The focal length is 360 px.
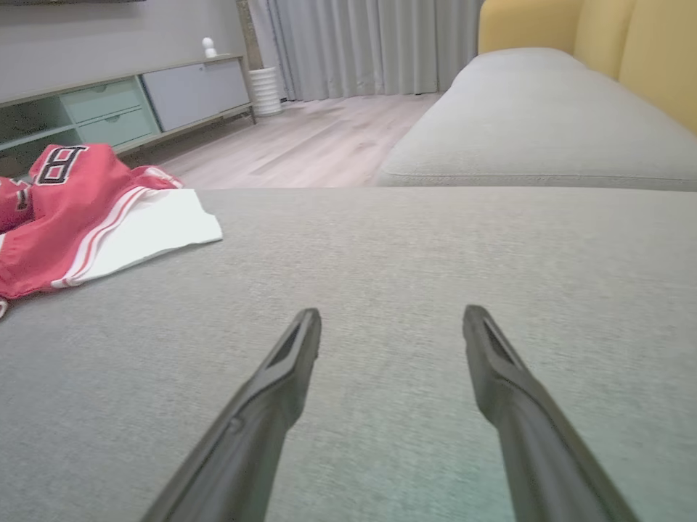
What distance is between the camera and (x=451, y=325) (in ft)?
0.65

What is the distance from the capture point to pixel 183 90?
242.7cm

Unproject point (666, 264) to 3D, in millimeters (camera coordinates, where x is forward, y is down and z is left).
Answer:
(214, 2, -212)

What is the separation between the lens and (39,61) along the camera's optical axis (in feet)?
6.48

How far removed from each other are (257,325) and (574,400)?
0.18 metres

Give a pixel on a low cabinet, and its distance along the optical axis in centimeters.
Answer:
[103, 109], 200.4 centimeters

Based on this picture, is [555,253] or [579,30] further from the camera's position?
[579,30]

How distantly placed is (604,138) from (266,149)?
6.799ft

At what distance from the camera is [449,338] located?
19.1 centimetres

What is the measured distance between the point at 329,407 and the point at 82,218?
1.113 ft

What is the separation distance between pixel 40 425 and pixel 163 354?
7.1cm

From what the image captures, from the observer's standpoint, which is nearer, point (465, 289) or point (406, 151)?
point (465, 289)

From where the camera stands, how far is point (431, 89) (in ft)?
11.34

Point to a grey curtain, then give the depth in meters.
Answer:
[357, 43], 3.520 meters

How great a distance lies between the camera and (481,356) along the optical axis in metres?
0.08

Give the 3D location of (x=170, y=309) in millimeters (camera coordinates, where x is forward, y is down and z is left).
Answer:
(263, 35, 125)

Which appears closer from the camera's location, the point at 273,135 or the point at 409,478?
the point at 409,478

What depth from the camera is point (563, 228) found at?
0.893ft

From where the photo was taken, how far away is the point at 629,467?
12.2cm
